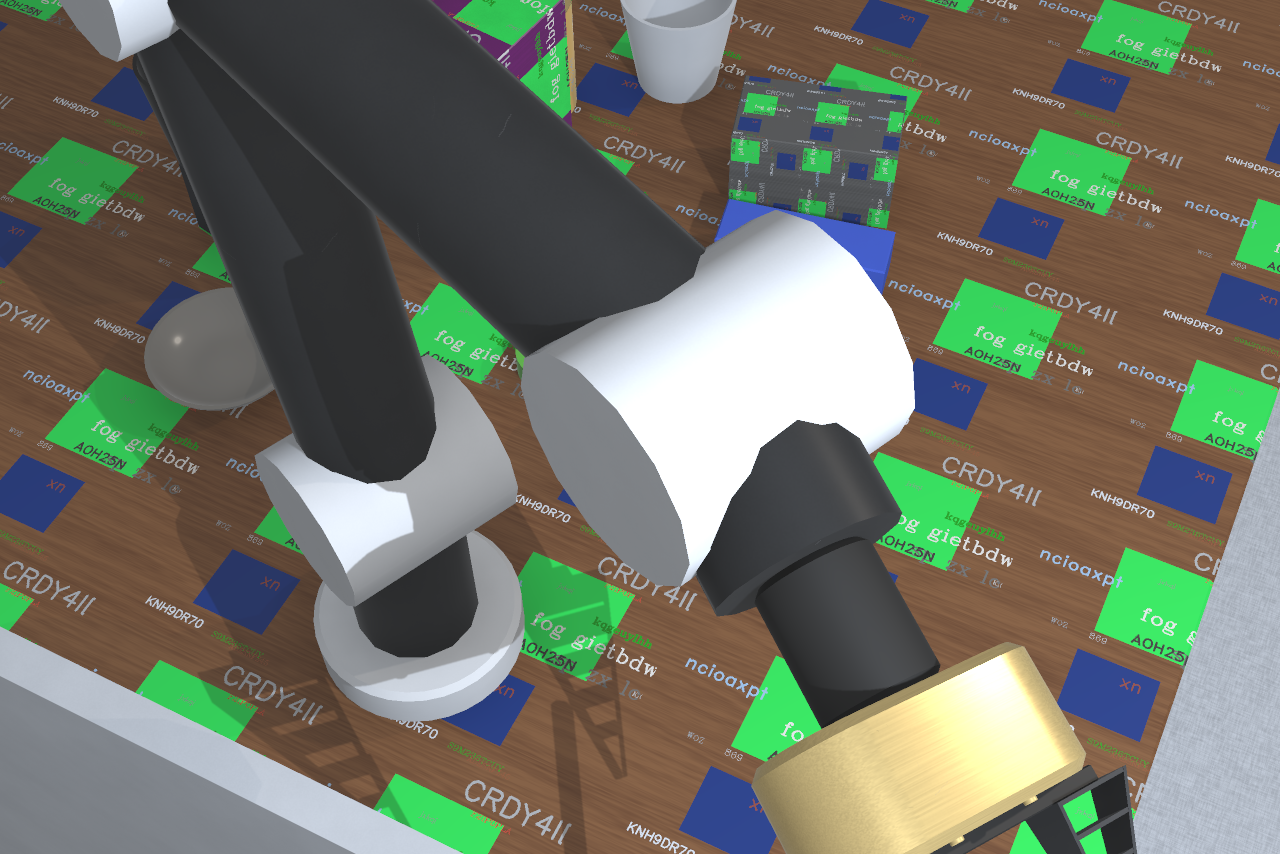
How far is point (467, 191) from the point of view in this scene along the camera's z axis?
1.918 feet

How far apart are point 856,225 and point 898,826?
0.727 meters

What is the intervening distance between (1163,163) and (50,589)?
86.5 cm

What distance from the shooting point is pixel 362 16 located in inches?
23.70

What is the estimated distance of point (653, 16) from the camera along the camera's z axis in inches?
51.82

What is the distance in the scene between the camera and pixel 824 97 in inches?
47.49

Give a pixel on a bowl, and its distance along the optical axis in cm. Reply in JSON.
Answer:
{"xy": [206, 354], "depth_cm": 116.2}

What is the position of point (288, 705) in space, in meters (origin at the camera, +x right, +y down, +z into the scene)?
(-0.215, 0.170, 1.007)

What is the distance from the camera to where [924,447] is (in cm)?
111.4

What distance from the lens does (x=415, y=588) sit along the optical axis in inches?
36.30

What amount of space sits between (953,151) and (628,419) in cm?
80.9

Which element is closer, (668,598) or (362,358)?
(362,358)

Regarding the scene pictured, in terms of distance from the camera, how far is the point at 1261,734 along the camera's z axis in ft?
5.879

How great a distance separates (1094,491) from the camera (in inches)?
43.01

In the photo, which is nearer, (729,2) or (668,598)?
(668,598)

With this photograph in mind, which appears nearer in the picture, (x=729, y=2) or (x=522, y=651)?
(x=522, y=651)

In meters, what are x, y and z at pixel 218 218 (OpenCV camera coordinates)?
(-0.188, -0.093, 0.736)

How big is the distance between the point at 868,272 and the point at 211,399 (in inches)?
18.34

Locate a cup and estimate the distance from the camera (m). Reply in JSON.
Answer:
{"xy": [677, 51], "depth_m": 1.254}
